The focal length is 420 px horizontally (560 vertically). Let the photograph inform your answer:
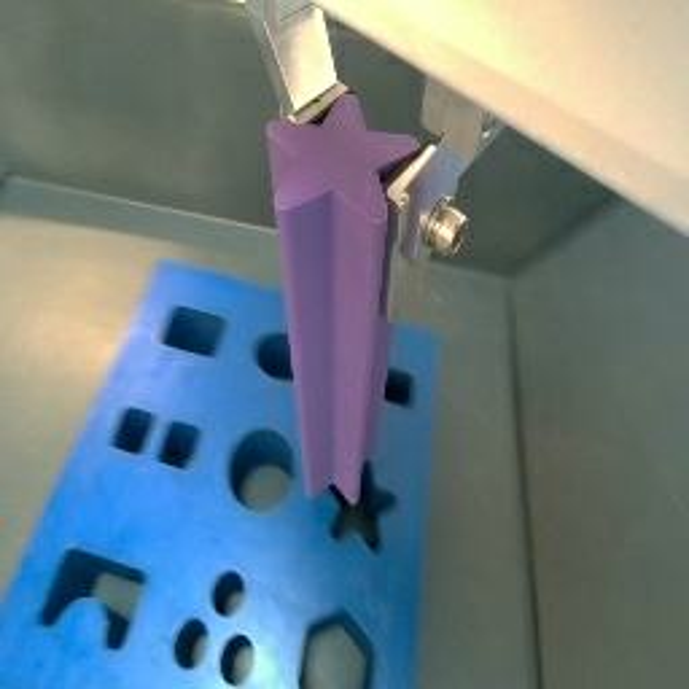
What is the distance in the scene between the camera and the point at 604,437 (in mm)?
297

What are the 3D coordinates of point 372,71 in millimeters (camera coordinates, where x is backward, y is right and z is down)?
(-343, 29, -168)

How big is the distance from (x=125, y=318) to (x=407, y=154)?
1.097 feet

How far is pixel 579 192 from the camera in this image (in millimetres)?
361

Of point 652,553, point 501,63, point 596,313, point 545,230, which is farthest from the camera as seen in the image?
point 545,230

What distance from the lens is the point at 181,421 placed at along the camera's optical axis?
11.12 inches

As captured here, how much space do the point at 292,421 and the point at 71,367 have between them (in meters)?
0.20

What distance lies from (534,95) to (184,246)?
0.40m

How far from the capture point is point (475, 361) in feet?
1.25

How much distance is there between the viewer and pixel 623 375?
0.30m

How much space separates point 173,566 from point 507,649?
0.22 m

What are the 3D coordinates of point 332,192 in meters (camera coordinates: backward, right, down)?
(-0.113, -0.001, -0.031)

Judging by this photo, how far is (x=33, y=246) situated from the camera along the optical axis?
15.84 inches

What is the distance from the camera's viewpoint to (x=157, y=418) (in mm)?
282

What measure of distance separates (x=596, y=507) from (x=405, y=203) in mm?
262

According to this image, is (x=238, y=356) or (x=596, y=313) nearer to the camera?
(x=238, y=356)

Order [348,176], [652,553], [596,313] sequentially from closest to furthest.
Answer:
[348,176], [652,553], [596,313]

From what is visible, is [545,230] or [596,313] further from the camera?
[545,230]

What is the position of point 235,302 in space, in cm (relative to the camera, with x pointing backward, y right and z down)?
(-32.8, -7.9, -2.4)

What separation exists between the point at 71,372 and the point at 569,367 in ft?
1.34

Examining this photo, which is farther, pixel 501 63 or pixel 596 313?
pixel 596 313

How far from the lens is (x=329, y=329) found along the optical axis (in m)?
0.14

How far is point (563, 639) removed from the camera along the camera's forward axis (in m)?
0.27
